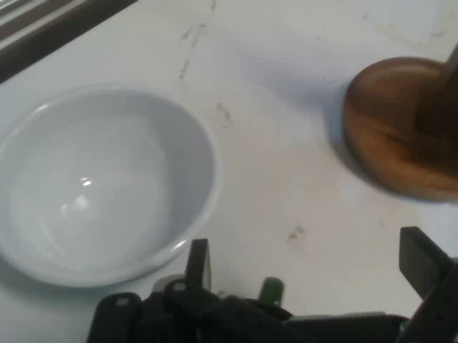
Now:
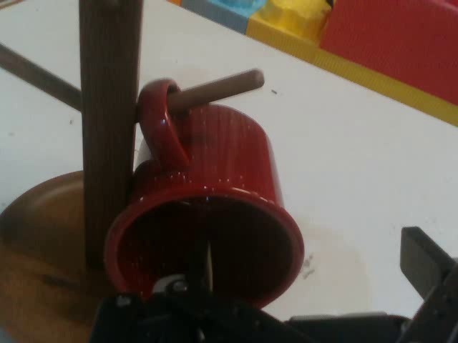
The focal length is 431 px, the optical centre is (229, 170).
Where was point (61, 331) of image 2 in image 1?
[410, 172]
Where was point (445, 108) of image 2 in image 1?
out of view
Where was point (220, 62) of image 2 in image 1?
out of view
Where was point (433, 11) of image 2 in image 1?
out of view
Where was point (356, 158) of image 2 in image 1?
out of view
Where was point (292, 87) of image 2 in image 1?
out of view
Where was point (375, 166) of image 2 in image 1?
out of view
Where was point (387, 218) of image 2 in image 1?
out of view
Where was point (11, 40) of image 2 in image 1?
out of view
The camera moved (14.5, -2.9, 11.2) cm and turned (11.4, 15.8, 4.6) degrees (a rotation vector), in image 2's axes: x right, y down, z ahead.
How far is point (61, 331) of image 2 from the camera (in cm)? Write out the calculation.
Same point in image 1: (410, 172)
Lens distortion: small
With the camera's turn undone = (410, 172) rotated by (-11.4, -15.8, -4.6) degrees = (286, 247)
Disparity in x = 286 - 61 = 225 px
Pixels from centre = 286 - 229 = 57 px
Depth = (focal length * move right - pixels from centre * move ahead) / disparity = (431 * 14.5 - 57 * 11.2) / 225 = (6249.5 - 638.4) / 225 = 5611.1 / 225 = 24.9 cm
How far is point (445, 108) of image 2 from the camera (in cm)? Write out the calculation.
Same point in image 1: out of view, so can't triangulate
Estimated depth: about 78.6 cm
